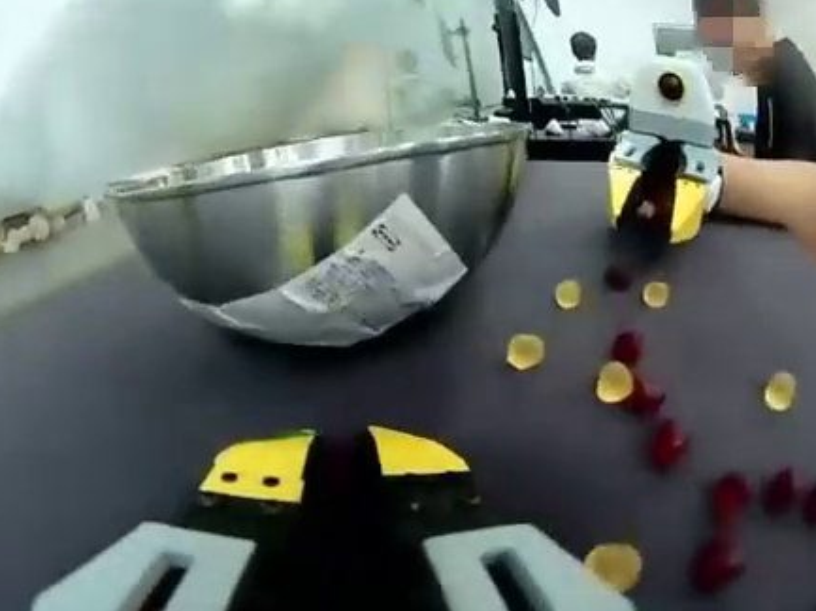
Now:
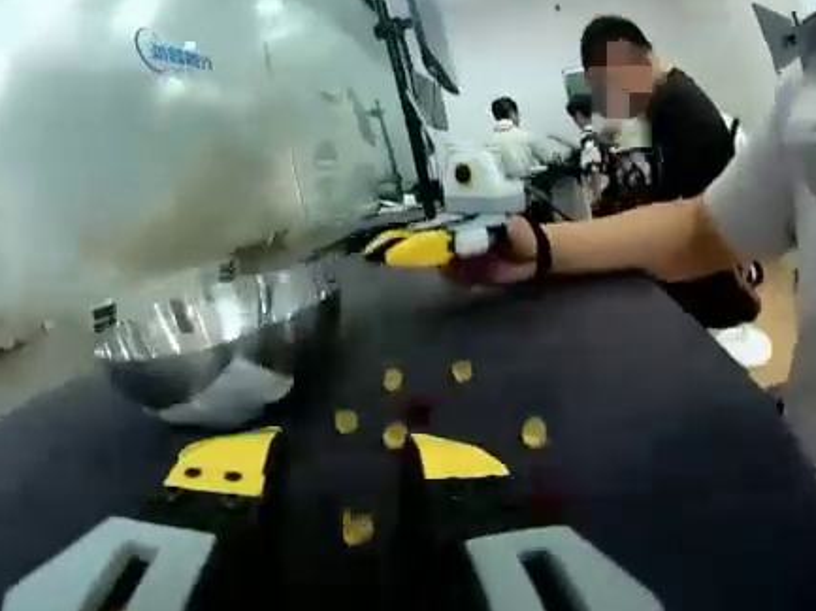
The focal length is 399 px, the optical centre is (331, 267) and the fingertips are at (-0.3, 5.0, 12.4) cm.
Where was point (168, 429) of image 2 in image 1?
[225, 343]
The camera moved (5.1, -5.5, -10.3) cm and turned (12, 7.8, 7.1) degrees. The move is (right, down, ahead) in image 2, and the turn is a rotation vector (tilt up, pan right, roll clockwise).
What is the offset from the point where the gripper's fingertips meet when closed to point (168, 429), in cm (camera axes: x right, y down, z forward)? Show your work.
Match in image 1: (225, 343)
Lens distortion: too large to triangulate
Estimated depth ≈ 30.0 cm
Right of the camera ≈ -13.9 cm
Down from the camera ≈ 13.8 cm
From the fingertips = (right, down, depth) - fingertips = (-13.9, 13.8, 30.0) - (-0.3, 5.0, 12.4) = (-13.6, 8.8, 17.6) cm
Between the fingers? no
